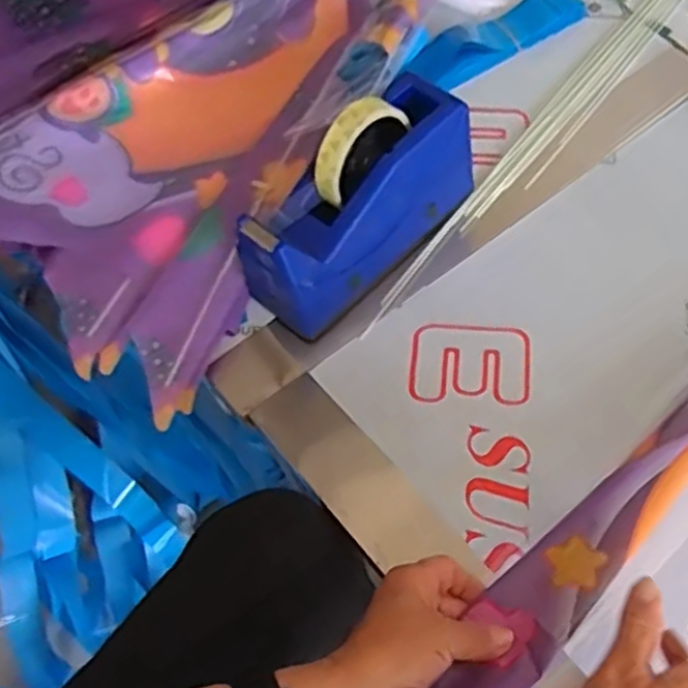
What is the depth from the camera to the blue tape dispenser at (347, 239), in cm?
58.7
